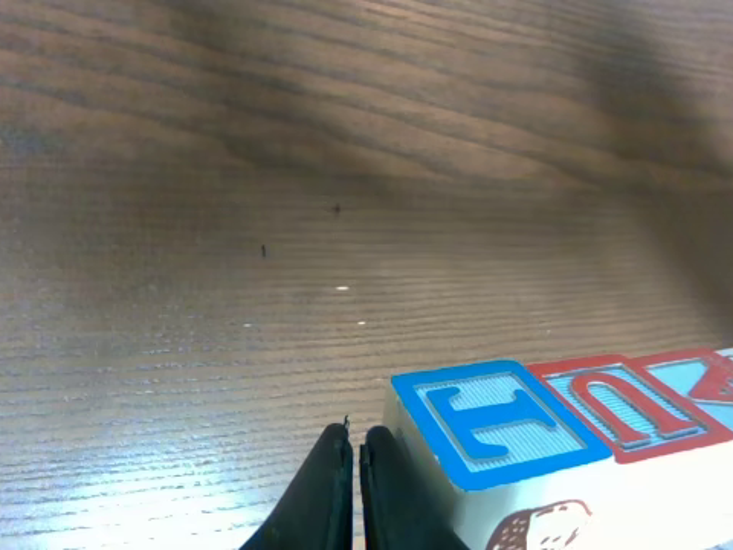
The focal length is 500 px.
Depth estimate for the spot at column 623, row 465, please. (in meters) Just the number. 0.086
Camera-wise, the spot at column 646, row 208 or the spot at column 359, row 320, which is closer? spot at column 359, row 320
Tell me which of the spot at column 289, row 309 and the spot at column 289, row 515 sits nearer to the lens. spot at column 289, row 515
Which is more close to camera, the spot at column 132, row 399 or the spot at column 384, row 148? spot at column 132, row 399
Measure the spot at column 384, row 148 to the spot at column 646, row 208, straight line. (in meters) Just the number. 0.174
